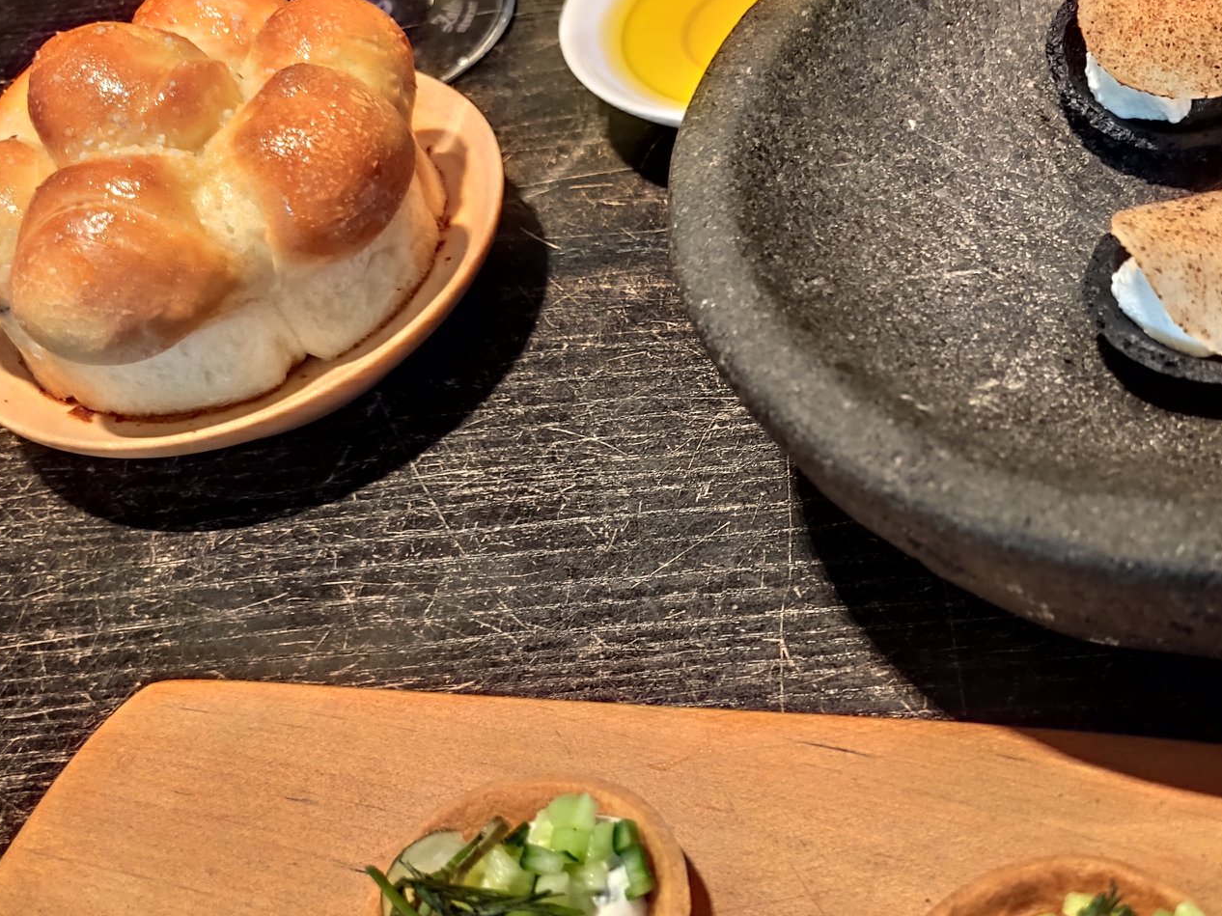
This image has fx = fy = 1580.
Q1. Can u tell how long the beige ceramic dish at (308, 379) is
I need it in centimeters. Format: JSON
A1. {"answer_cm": 10.9}

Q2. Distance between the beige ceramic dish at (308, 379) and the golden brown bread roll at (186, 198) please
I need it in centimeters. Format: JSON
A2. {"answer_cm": 4.2}

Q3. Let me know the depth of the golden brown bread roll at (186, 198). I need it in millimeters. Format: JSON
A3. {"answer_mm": 305}

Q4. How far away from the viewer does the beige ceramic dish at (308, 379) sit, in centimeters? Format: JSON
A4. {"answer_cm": 32.7}

